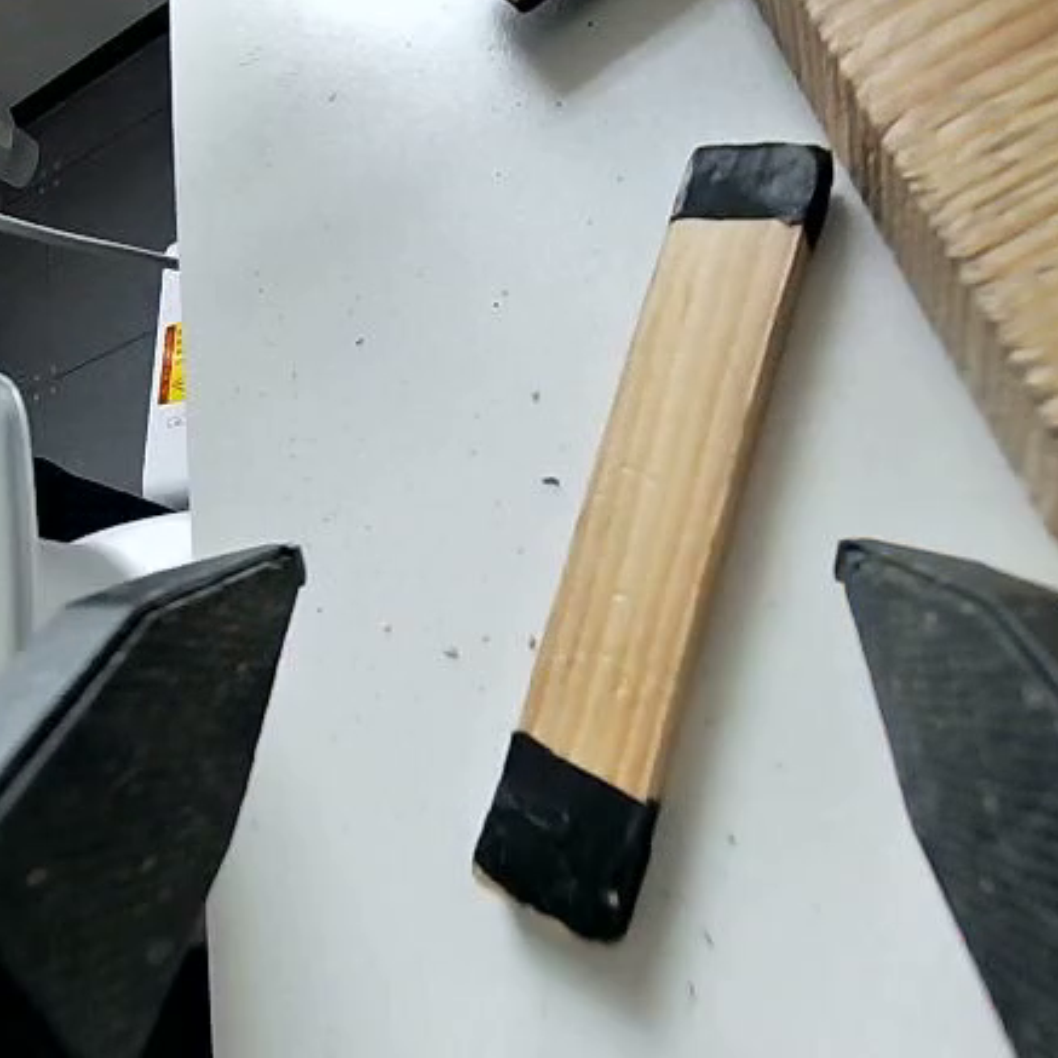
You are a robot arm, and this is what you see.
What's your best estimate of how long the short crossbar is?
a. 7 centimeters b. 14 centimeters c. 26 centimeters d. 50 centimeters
b
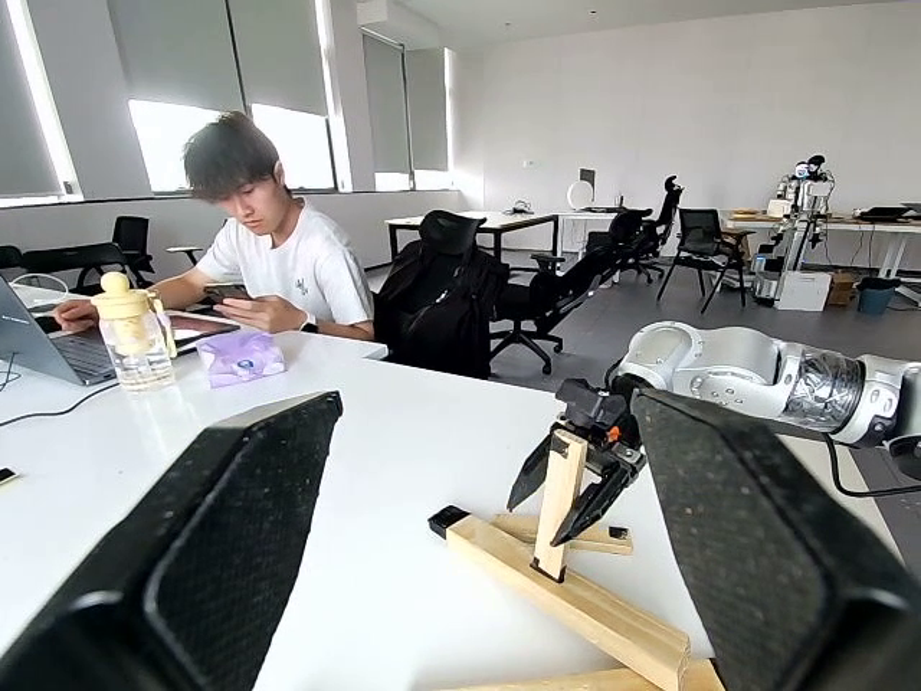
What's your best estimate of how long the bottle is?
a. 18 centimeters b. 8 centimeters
a
